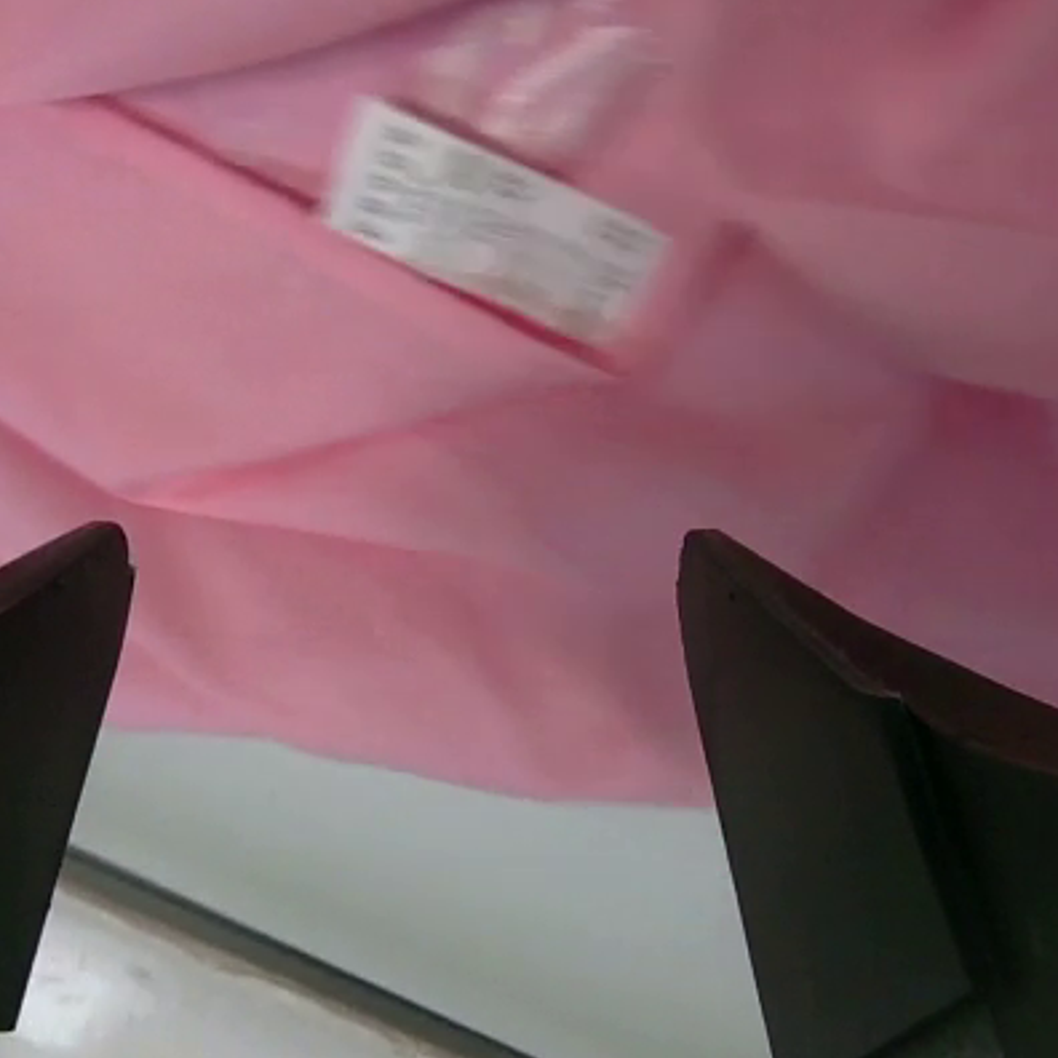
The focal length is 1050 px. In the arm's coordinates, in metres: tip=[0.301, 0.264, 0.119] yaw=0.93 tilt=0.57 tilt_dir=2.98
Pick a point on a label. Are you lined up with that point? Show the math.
Label: pixel (498, 223)
Where the gripper would land: (537, 352)
Error right in the image ≈ -0.010 m
Error up in the image ≈ 0.029 m
Image right, in the arm's axes = (cos(yaw), sin(yaw)) = (cos(0.93), sin(0.93)) = (0.598, 0.802)
Image up, in the arm's axes = (-sin(yaw), cos(yaw)) = (-0.802, 0.598)
Move = error right × image right + error up × image up = -0.010 × (0.598, 0.802) + 0.029 × (-0.802, 0.598) = (-0.029, 0.009) m
New position = tip + move = (0.301, 0.264) + (-0.029, 0.009) = (0.272, 0.273) m
Distance to move = √((-0.029)² + 0.009²) = 0.030 m
Lined up (within 0.02 m)? 0.030 ≥ 0.02, so no
